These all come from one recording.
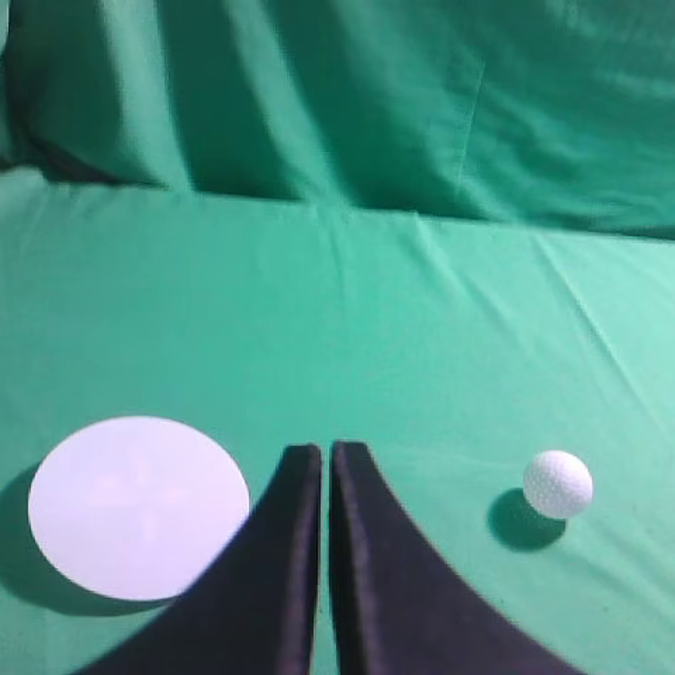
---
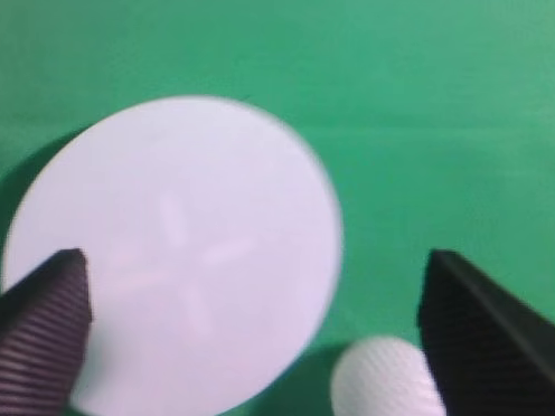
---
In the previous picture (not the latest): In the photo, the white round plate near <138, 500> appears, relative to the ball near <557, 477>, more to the left.
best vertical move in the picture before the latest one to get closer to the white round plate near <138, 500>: down
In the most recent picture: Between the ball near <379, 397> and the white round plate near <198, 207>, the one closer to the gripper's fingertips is the white round plate.
